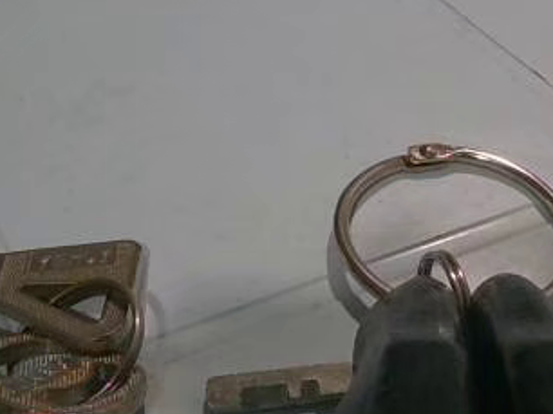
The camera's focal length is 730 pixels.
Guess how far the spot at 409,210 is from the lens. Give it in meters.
The spot at 409,210 sits about 0.129 meters away.
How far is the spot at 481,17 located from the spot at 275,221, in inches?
It's about 3.2 inches.
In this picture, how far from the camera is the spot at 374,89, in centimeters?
About 15.4 centimeters.
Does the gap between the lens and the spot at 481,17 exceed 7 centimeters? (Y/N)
Y
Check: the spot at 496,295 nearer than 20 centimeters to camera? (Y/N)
Y
